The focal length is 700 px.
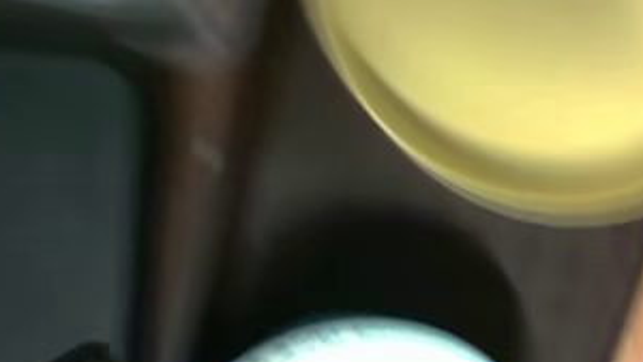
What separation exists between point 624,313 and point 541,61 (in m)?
0.103

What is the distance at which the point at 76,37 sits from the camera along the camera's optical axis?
228 millimetres

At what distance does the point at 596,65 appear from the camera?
243mm

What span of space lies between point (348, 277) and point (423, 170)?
4.5 centimetres

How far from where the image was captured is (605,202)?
23.4cm

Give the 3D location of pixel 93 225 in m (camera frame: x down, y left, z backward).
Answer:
(0.014, 0.071, -0.237)

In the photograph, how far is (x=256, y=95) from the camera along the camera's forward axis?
0.774 ft

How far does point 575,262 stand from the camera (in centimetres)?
25.4

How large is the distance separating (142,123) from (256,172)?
39 millimetres

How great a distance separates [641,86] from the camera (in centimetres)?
24.4

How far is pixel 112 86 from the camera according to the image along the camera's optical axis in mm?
232

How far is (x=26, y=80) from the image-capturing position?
0.754 ft

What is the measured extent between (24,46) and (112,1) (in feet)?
0.098

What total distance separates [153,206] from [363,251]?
0.071 meters

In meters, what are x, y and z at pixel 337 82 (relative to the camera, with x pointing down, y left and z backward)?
(-0.034, -0.006, -0.237)

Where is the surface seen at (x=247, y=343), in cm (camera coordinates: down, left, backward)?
(5.4, 2.4, -24.5)

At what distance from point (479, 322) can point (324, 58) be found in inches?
4.33

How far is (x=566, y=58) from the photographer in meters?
0.242
